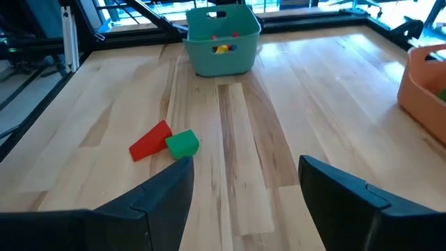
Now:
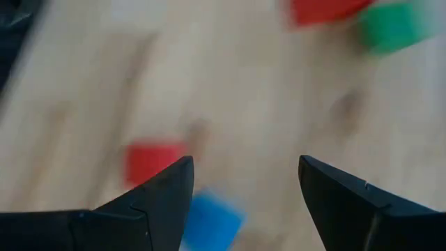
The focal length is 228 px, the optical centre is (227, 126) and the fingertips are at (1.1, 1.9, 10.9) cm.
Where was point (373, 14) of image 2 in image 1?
[168, 141]
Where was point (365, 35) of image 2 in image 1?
[171, 153]
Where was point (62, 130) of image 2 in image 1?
out of view
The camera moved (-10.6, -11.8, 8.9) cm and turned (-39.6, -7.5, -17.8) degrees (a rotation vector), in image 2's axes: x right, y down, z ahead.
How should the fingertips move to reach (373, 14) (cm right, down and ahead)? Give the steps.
In image 1: (168, 141)
Lens distortion: small
Without the rotation = (168, 141) rotated by (39.6, 7.5, 17.8) degrees = (216, -54)
Shift in x = 216 - 373 = -157 px
Pixels from centre = 216 - 227 = -11 px
Depth = (focal length · move right - pixels from centre · move ahead) / shift = (228 · (-10.6) - (-11) · 8.9) / (-157) = (-2416.8 - (-97.9)) / (-157) = -2318.9 / (-157) = 14.8 cm
Right of the camera ≈ 9.6 cm
Down from the camera ≈ -7.4 cm
From the fingertips = (right, down, depth) - fingertips = (9.6, -7.4, 14.8) - (1.1, 1.9, 10.9) = (8.5, -9.3, 3.9) cm
Is that point where the fingertips would close? no
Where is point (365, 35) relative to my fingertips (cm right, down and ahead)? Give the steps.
In image 1: (171, 153)
Lens distortion: small
Without the rotation = (171, 153) rotated by (39.6, 7.5, 17.8) degrees = (216, -36)
Shift in x = 216 - 365 = -149 px
Pixels from centre = 216 - 227 = -11 px
Depth = (focal length · move right - pixels from centre · move ahead) / shift = (228 · (-10.6) - (-11) · 8.9) / (-149) = (-2416.8 - (-97.9)) / (-149) = -2318.9 / (-149) = 15.6 cm
Right of the camera ≈ 9.6 cm
Down from the camera ≈ -6.3 cm
From the fingertips = (right, down, depth) - fingertips = (9.6, -6.3, 15.6) - (1.1, 1.9, 10.9) = (8.5, -8.2, 4.7) cm
Is that point where the fingertips would close? no
